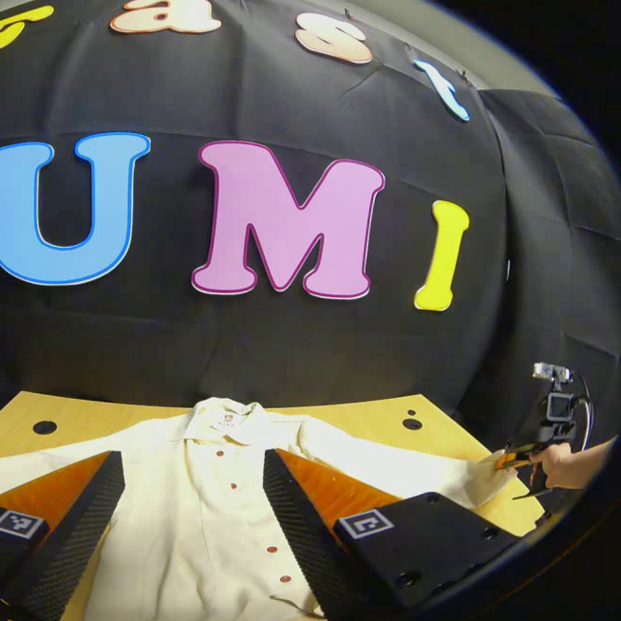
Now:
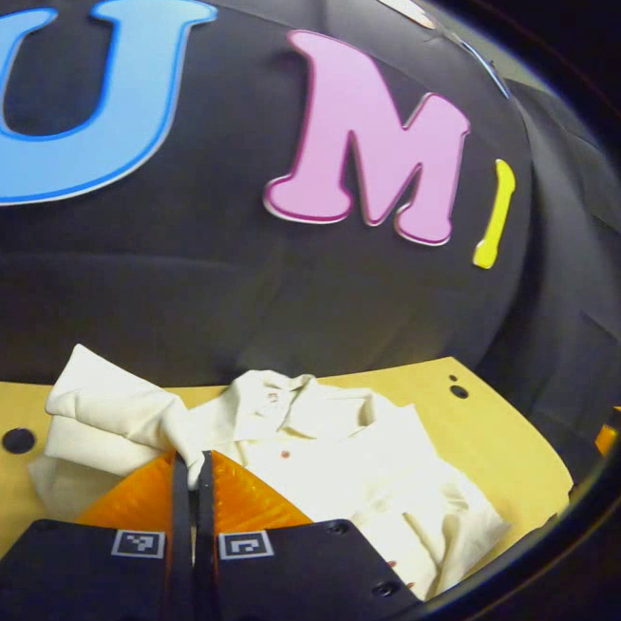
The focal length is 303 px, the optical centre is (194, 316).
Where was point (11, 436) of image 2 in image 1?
[39, 426]
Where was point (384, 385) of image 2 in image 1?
[333, 416]
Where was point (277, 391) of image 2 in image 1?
[233, 414]
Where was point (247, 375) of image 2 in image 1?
[208, 401]
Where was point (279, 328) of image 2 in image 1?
[222, 365]
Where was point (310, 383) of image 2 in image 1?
[255, 408]
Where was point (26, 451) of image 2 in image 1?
[48, 435]
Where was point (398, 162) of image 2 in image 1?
[296, 238]
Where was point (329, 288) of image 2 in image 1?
[255, 336]
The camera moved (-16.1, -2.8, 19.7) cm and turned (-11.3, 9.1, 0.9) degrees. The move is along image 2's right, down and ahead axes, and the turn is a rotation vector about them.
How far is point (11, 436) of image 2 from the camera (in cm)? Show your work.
In image 1: (39, 426)
Lens distortion: too large to triangulate
Estimated depth ≈ 35.8 cm
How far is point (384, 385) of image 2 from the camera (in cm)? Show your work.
In image 1: (333, 416)
Lens distortion: too large to triangulate
Estimated depth ≈ 51.4 cm
